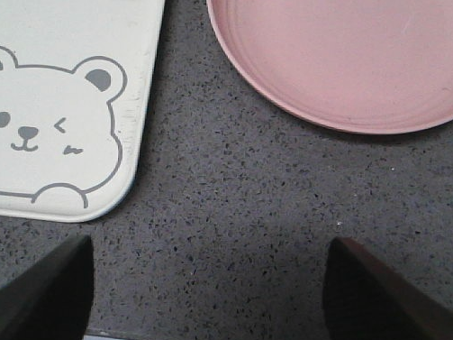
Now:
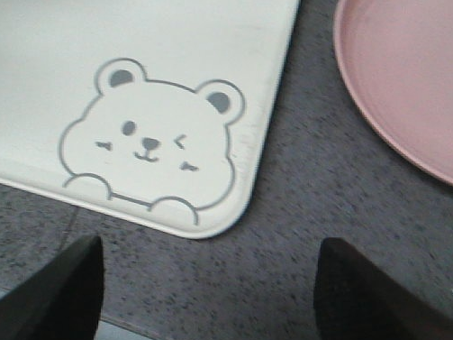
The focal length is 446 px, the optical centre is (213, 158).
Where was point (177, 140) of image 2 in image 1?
[57, 124]
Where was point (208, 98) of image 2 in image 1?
[87, 77]
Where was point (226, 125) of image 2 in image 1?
[108, 102]
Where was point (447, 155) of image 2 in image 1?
[323, 101]
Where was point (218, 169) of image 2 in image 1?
[103, 147]
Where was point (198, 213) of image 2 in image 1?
[86, 195]
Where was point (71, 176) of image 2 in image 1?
out of view
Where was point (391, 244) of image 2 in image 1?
[281, 194]
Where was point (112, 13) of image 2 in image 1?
out of view
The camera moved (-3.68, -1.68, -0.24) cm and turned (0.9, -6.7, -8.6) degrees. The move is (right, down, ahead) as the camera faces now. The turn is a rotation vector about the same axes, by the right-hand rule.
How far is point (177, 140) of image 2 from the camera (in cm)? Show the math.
Match in image 1: (57, 124)
Lens distortion: small
With the camera's turn undone = (57, 124) rotated by (-0.9, 6.7, 8.6) degrees = (119, 114)
Shift in x = 119 - 177 = -58 px
Pixels from centre = 119 - 213 = -94 px
Depth = (focal length * move right - pixels from centre * move ahead) / shift = (446 * (-3.68) - (-94) * (-0.24)) / (-58) = (-1641.28 - 22.56) / (-58) = -1663.84 / (-58) = 28.7 cm
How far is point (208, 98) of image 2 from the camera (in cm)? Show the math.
Match in image 1: (87, 77)
Lens distortion: small
With the camera's turn undone = (87, 77) rotated by (-0.9, 6.7, 8.6) degrees = (154, 72)
Shift in x = 154 - 208 = -54 px
Pixels from centre = 154 - 213 = -59 px
Depth = (focal length * move right - pixels from centre * move ahead) / shift = (446 * (-3.68) - (-59) * (-0.24)) / (-54) = (-1641.28 - 14.16) / (-54) = -1655.44 / (-54) = 30.7 cm
